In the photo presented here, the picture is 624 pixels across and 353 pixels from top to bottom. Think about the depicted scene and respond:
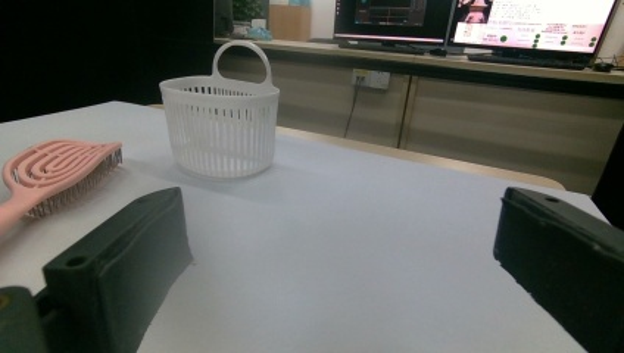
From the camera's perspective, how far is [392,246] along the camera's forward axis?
0.265 meters

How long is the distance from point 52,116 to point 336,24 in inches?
61.85

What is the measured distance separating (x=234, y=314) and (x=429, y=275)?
0.458ft

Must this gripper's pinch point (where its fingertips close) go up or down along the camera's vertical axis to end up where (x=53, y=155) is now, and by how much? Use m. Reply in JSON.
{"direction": "up", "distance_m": 0.027}

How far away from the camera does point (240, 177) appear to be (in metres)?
0.362

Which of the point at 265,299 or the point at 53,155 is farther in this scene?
the point at 53,155

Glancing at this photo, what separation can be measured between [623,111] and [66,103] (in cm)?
185.7

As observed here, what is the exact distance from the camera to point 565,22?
1367 mm

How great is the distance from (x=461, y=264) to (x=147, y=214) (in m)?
0.242

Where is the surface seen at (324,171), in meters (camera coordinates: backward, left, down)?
(-0.390, -0.016, -0.006)

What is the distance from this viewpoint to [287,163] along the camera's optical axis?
1.322 ft

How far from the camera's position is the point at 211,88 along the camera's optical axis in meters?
0.412

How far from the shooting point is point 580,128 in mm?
1245

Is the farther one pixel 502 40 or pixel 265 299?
pixel 502 40

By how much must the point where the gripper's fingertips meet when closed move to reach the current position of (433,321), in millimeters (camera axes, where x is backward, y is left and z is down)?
(-86, -67, 84)

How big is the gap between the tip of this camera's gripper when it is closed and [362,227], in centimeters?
18.3

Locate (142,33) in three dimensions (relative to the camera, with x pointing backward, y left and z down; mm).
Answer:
(-1049, 560, -473)

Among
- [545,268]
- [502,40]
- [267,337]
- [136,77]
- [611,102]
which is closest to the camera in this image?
[545,268]

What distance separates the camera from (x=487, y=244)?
0.273 metres

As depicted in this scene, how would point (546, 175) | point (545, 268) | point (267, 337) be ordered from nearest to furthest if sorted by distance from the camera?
point (545, 268)
point (267, 337)
point (546, 175)

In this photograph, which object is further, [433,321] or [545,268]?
[433,321]

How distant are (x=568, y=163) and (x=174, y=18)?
1651 millimetres

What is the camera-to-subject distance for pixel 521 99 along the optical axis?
1.276m

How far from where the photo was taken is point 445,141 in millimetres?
1469

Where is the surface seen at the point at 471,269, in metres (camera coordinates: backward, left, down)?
(-0.242, -0.122, 0.072)

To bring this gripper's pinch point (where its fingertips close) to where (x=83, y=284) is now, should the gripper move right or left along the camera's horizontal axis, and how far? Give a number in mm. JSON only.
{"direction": "left", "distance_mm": 46}

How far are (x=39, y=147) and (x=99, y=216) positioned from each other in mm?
105
